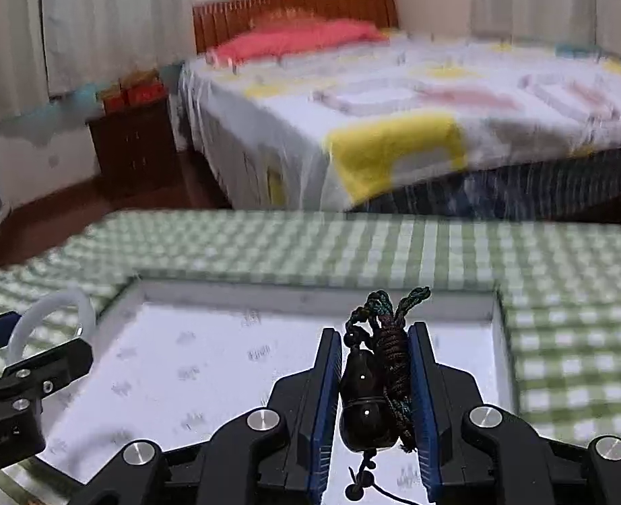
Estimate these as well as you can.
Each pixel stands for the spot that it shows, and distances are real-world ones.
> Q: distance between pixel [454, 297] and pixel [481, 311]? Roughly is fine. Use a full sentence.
A straight line from pixel [454, 297] to pixel [481, 311] would be 1 inch long.
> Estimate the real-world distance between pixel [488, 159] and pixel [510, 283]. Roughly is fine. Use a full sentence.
The distance separating pixel [488, 159] and pixel [510, 283] is roughly 12 inches.
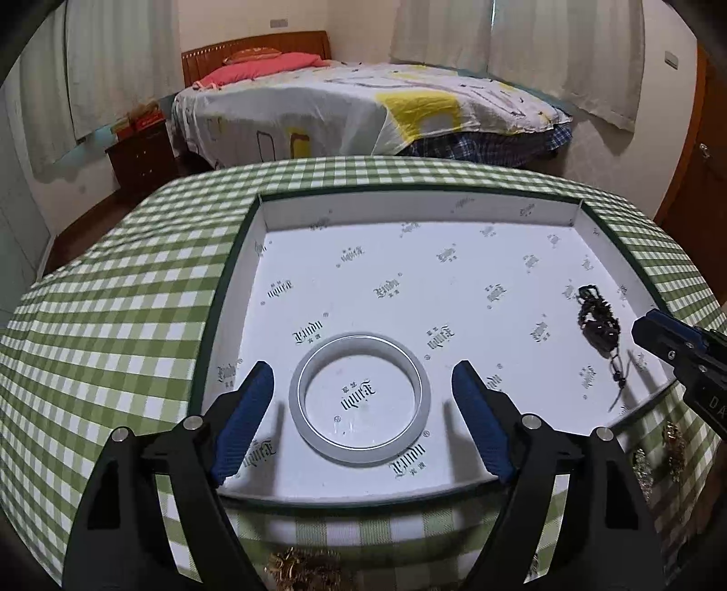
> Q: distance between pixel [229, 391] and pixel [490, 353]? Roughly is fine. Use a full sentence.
A straight line from pixel [229, 391] to pixel [490, 353] would be 6 inches long.
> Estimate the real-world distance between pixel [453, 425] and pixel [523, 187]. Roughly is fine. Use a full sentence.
The distance separating pixel [453, 425] and pixel [523, 187] is roughly 14 inches.
